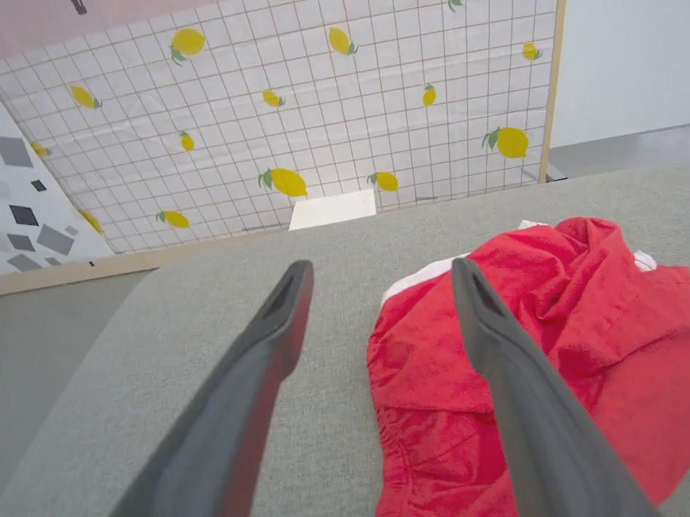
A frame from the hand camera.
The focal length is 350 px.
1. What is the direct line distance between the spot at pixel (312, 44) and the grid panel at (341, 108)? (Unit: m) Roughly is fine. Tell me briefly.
~0.14 metres
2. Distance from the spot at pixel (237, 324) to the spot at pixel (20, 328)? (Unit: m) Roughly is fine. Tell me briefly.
Around 1.13 metres, point to point.
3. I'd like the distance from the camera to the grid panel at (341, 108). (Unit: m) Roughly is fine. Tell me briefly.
Around 0.80 metres.
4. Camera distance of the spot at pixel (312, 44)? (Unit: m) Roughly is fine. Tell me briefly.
Around 0.72 metres.
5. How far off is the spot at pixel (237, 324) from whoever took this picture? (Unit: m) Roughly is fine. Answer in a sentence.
It's 0.33 metres away.
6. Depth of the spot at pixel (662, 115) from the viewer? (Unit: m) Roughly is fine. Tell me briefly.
Around 0.97 metres.
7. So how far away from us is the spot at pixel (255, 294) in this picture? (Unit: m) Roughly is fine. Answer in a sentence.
The camera is 0.36 metres from the spot at pixel (255, 294).
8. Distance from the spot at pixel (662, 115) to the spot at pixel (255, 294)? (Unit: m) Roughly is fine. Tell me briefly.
Roughly 1.32 metres.
